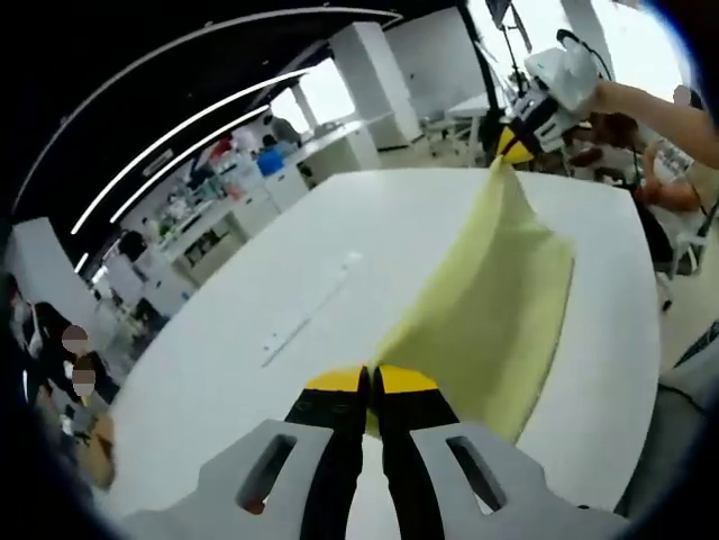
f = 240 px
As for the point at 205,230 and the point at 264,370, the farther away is the point at 205,230.
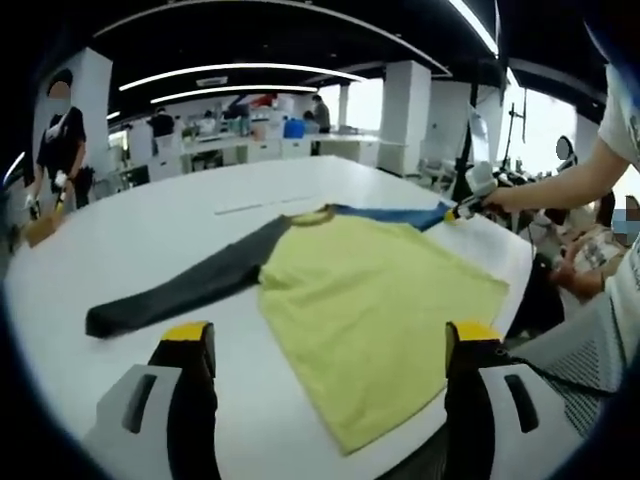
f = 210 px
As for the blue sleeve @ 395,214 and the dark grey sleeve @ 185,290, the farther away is the blue sleeve.
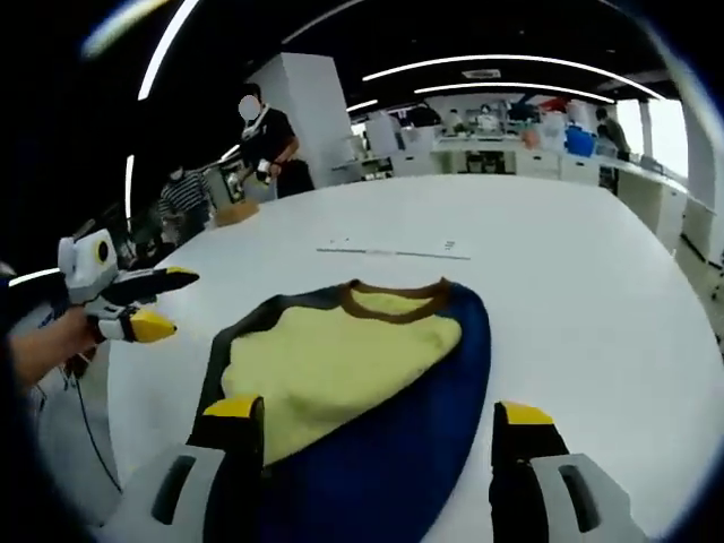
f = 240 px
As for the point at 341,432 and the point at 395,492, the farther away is the point at 341,432.
